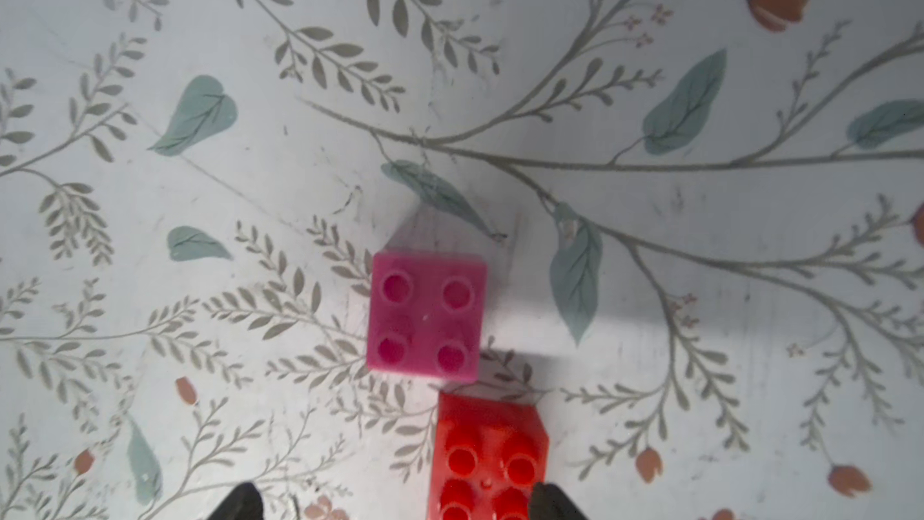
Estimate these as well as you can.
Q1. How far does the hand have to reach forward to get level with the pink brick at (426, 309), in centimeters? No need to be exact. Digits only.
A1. 4

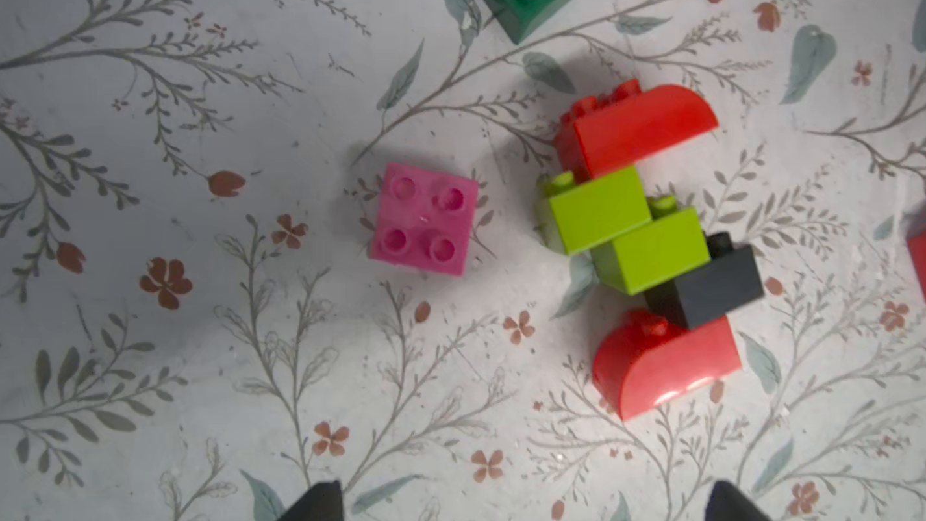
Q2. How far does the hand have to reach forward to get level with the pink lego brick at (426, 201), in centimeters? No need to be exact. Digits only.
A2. 8

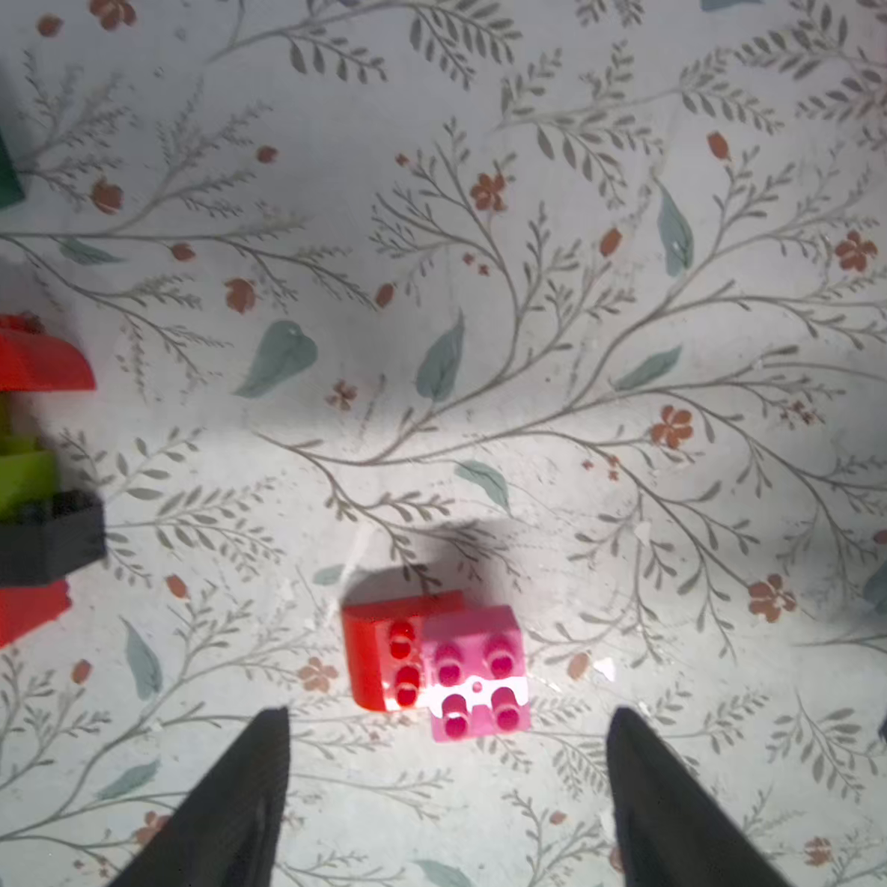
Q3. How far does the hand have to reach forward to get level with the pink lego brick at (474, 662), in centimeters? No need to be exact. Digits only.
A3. 5

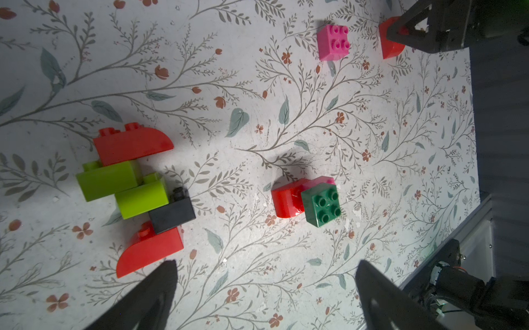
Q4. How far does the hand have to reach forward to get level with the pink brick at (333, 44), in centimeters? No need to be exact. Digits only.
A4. 20

